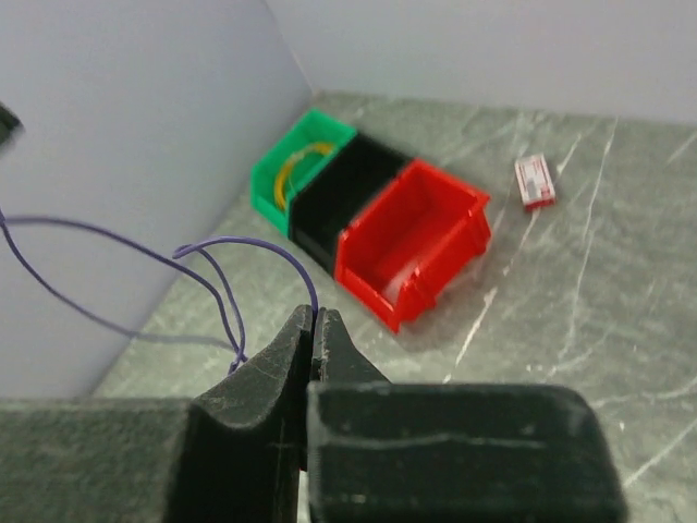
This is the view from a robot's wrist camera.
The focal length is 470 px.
### How far is point (639,444) from point (628,455)? Give it in meters. Return JSON.
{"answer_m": 0.014}

### If you stretched a string from point (566,104) straight to point (597,26), how long would it be? Give it in meters. Return JSON.
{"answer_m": 0.118}

### How far is point (322,241) away from point (371,375)? Give it in meters. Return JSON.
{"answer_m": 0.605}

### Judging by depth only, is point (566,104) nearer to the viewer than point (628,455)? Return JSON.
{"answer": false}

### What's the distance from my viewpoint to point (597,26)? Give it in meters. Return JSON.
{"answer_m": 0.515}

### Could you estimate how far point (322,241) is from the camera? Give it in meters. Return JSON.
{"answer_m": 0.690}

